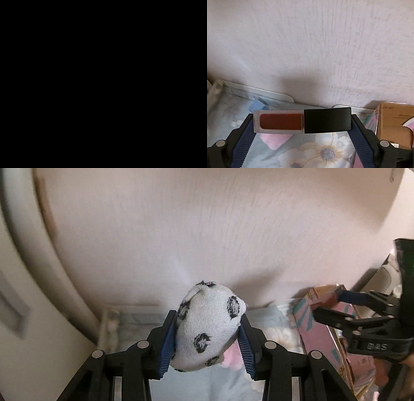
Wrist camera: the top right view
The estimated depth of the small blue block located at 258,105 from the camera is 39.2 centimeters.
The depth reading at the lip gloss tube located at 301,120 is 9.9 centimeters.
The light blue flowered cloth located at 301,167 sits 30.5 centimeters from the camera.
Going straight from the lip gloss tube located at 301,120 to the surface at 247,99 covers 37.7 centimeters.
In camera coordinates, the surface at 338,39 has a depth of 20.2 centimeters.
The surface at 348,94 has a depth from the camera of 30.3 centimeters.
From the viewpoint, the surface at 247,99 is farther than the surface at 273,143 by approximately 7.4 centimeters.
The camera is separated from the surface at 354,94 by 29.8 centimeters.
